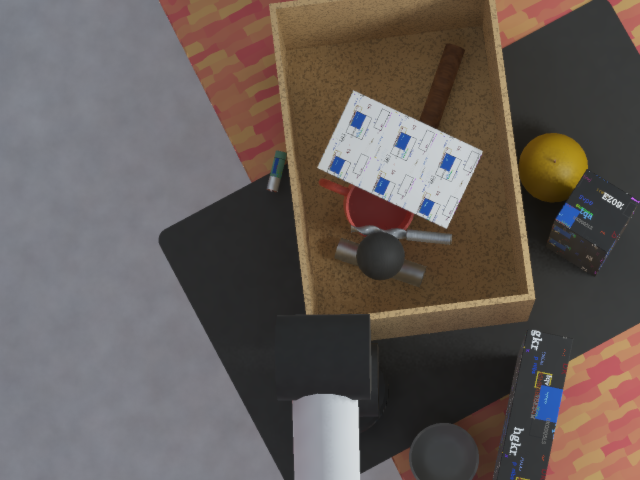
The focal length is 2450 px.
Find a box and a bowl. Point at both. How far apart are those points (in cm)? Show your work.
Box: at (400, 159), depth ≈ 284.0 cm
Bowl: at (444, 453), depth ≈ 297.2 cm
Difference across the image ≈ 35.7 cm
Depth difference = 297.2 − 284.0 = 13.2 cm
Total distance = √(difference across the image² + depth difference²) = √(35.7² + 13.2²) = 38.1 cm
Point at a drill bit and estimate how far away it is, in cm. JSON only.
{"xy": [407, 234], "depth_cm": 287.8}
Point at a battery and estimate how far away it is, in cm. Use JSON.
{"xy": [276, 171], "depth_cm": 302.1}
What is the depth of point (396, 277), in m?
2.987
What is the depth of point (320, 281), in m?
3.010
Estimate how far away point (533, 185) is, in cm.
295.8
